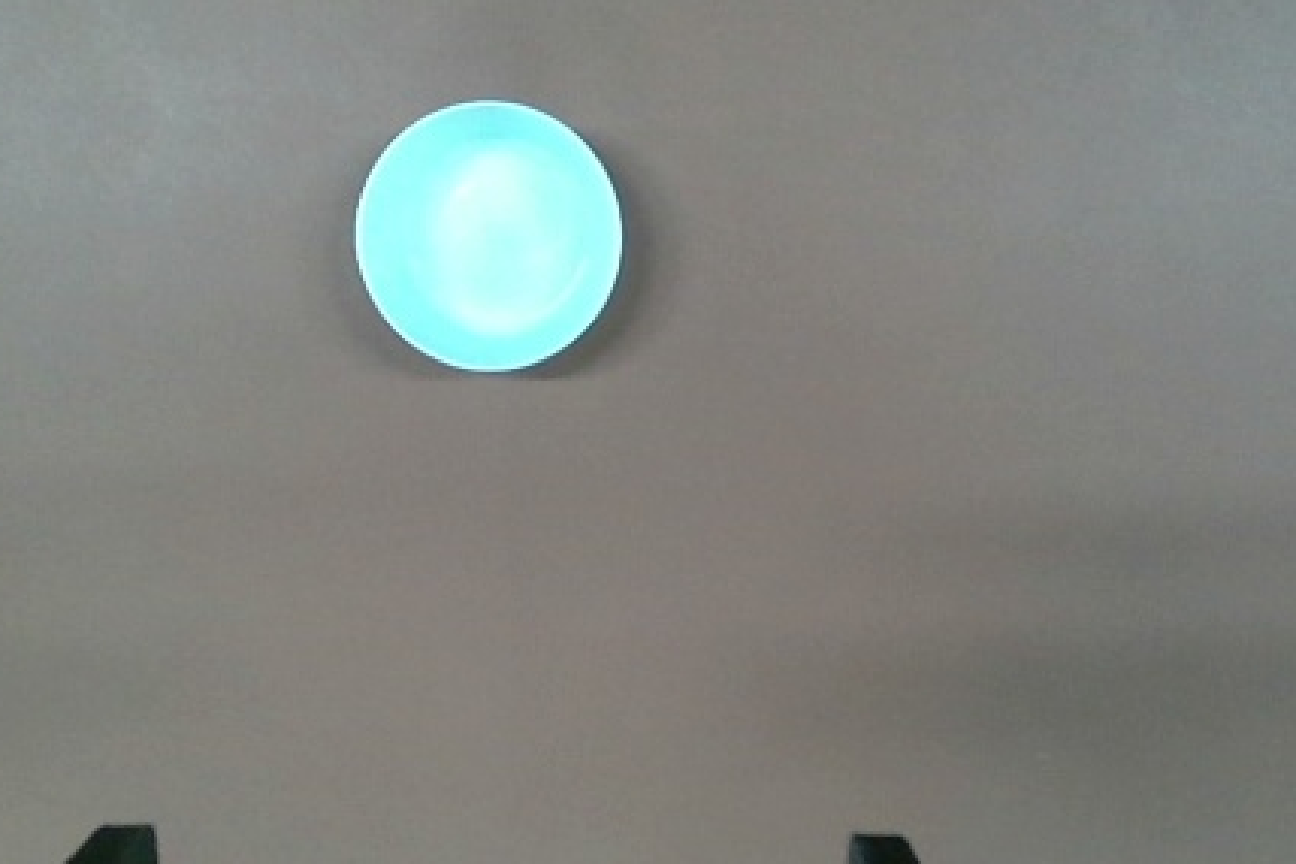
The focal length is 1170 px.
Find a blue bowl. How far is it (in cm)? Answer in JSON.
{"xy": [487, 240], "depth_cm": 55.9}
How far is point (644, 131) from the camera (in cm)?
55.4
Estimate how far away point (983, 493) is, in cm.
57.7
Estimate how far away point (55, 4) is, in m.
0.55
